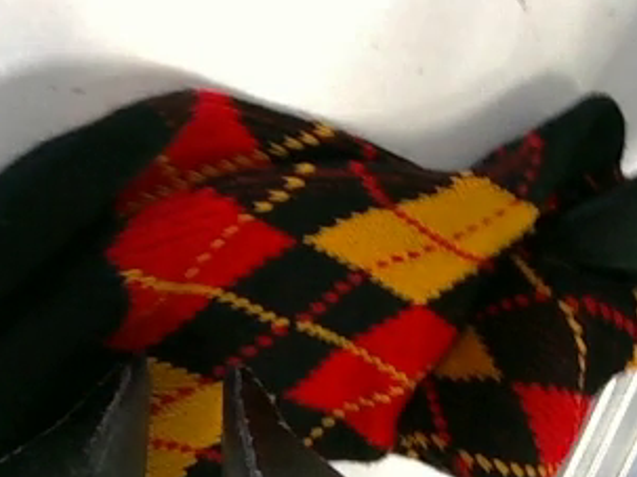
depth gap the spot at column 574, row 322 vs the spot at column 101, row 366 (cm)	4.8
farther from camera (the spot at column 345, row 377 vs the spot at column 171, row 410)	spot at column 345, row 377
distance from camera to the spot at column 152, row 213 (cm)	13.3
the spot at column 5, row 469 depth estimate (cm)	8.8
the spot at column 209, row 232 camera distance (cm)	13.9
line length the spot at column 5, row 469 to the spot at column 574, row 322 (cm)	12.9
d(the spot at column 345, row 377, the spot at column 152, row 213) (cm)	6.3
